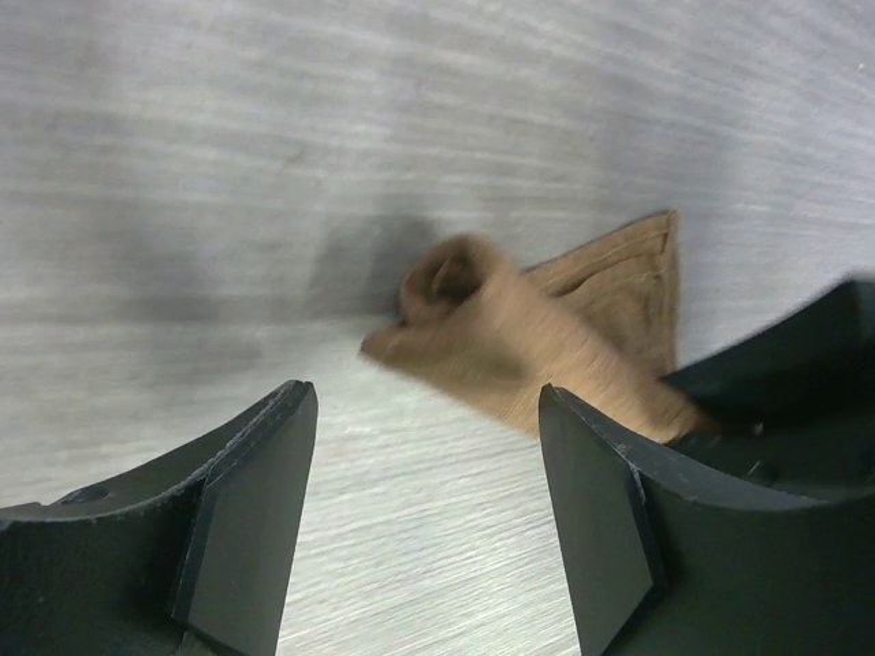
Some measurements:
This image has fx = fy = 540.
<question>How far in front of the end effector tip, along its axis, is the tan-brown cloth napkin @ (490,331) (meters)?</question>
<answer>about 0.018 m</answer>
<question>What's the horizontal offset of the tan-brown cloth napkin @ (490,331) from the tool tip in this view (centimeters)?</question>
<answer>1.8 cm to the right</answer>
